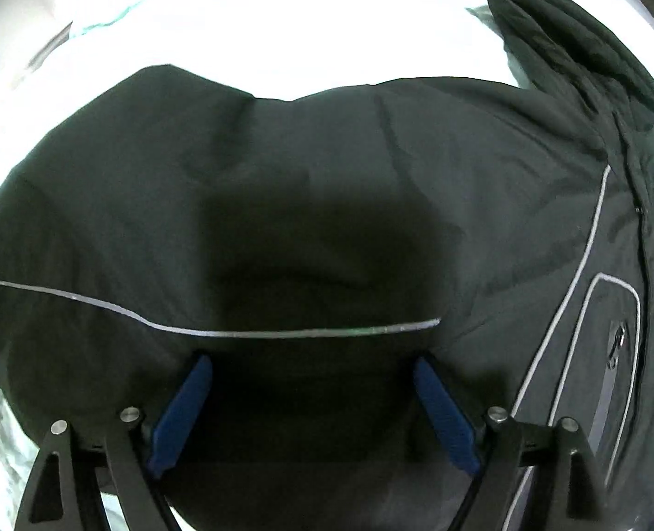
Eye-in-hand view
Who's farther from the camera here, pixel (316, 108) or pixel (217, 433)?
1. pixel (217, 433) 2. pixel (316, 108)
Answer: 2
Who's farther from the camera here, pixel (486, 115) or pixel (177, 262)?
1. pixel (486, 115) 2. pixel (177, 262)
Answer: 1
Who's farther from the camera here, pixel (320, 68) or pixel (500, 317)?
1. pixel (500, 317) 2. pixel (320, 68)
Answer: 2
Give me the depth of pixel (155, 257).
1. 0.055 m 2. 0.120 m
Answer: 2
